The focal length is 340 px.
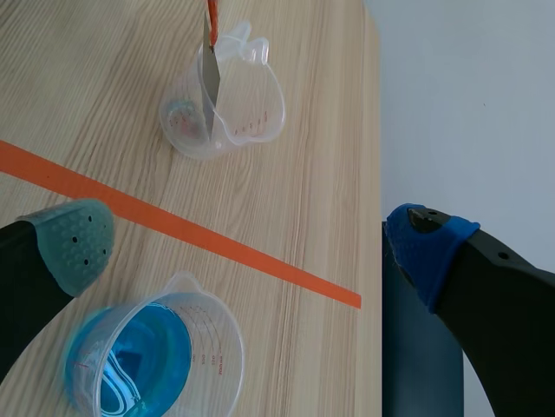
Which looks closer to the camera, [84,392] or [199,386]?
[84,392]

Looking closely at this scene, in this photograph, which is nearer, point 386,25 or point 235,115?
point 235,115

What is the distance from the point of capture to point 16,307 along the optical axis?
73 millimetres

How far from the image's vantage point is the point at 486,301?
77 millimetres

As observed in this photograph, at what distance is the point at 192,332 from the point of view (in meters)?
0.245

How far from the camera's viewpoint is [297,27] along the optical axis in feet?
1.741

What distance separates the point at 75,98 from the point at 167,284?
0.166m

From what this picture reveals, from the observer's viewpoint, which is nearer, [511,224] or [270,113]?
[270,113]

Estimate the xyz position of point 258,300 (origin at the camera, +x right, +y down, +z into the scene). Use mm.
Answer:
(-25, 99, 360)

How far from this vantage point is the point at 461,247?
3.36 inches

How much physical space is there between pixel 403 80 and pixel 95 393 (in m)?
1.004

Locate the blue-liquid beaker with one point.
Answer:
(152, 355)

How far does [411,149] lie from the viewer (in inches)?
41.25

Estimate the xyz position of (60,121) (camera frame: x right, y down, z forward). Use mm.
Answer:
(-167, -64, 251)

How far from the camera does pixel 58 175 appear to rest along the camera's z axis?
24.3 centimetres

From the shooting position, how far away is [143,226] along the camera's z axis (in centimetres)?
28.3

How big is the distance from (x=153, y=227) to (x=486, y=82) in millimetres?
926

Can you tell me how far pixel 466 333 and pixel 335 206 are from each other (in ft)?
1.391
